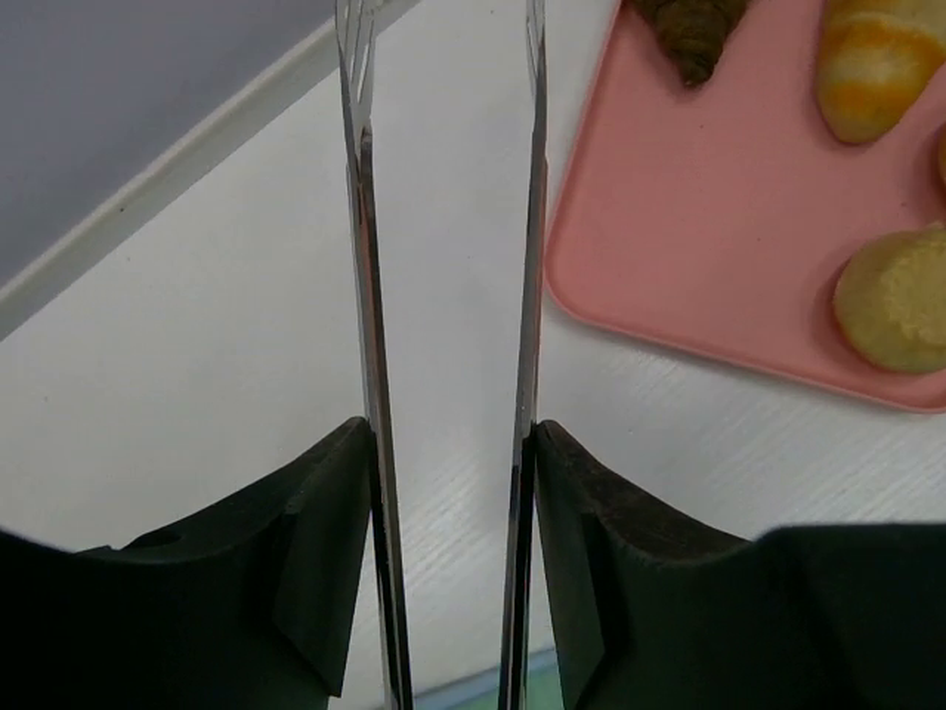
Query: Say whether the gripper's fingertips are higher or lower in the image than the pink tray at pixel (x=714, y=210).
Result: lower
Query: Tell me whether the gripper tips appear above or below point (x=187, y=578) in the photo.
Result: above
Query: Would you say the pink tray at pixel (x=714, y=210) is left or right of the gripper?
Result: right
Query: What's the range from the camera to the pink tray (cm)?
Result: 30.4 cm
